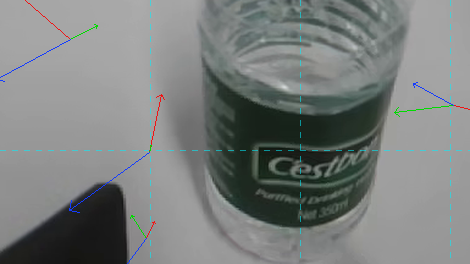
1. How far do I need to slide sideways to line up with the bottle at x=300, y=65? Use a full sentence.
Measured sideways from the fingers, the position of the bottle at x=300, y=65 is 0.3 in to the left.
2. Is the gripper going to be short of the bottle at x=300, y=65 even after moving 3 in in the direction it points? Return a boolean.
False
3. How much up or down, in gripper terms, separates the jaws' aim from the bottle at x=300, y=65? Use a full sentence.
From the hand camera's perspective, the bottle at x=300, y=65 is offset from the gripper centerline by 0.6 in up.
